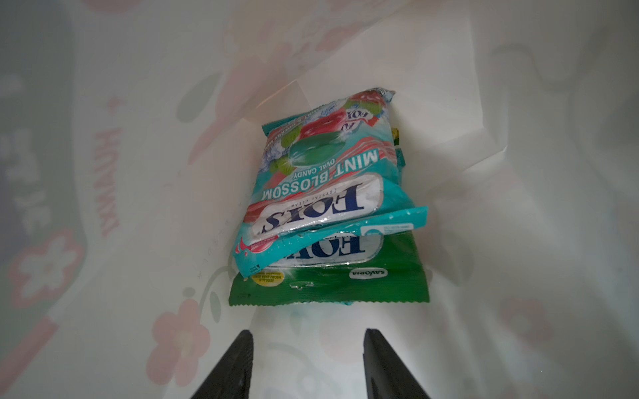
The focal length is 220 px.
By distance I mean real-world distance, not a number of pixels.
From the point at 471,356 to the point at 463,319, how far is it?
2.3 cm

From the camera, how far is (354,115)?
195mm

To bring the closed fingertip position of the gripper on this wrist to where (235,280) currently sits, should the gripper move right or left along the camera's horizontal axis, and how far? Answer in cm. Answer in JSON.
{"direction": "left", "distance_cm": 6.3}

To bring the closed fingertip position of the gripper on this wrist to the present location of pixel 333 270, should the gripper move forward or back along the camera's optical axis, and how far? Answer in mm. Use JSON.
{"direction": "forward", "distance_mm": 78}

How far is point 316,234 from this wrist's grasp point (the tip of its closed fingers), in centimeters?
7.8

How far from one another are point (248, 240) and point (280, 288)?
0.045 m

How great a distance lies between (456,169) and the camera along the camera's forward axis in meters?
0.200

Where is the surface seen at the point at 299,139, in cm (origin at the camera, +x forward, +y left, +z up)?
(21.2, 0.8, 6.7)

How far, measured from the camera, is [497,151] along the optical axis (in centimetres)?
18.7

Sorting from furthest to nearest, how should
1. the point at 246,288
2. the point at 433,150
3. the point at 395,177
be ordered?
1. the point at 433,150
2. the point at 246,288
3. the point at 395,177

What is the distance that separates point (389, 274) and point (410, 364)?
8.1cm

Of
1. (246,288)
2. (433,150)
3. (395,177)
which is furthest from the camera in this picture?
(433,150)

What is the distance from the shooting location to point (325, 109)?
0.219 meters

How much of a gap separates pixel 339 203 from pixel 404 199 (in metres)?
0.044

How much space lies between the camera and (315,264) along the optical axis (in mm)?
177

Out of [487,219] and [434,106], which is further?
[434,106]

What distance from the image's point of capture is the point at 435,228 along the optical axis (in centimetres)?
19.8

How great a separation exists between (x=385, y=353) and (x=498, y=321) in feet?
0.462

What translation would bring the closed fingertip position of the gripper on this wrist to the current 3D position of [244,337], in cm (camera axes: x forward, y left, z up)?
(-0.7, 2.3, 0.6)

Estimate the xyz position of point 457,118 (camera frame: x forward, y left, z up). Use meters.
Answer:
(0.210, -0.140, 0.085)

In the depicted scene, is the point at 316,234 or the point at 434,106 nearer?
the point at 316,234

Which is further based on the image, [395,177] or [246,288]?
[246,288]

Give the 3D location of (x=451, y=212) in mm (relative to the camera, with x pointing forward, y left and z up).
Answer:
(195, -125, 1)

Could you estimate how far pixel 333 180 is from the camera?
17.3cm

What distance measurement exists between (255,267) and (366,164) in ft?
0.380

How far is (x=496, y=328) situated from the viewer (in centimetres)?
15.9

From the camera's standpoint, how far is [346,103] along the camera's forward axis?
208 millimetres
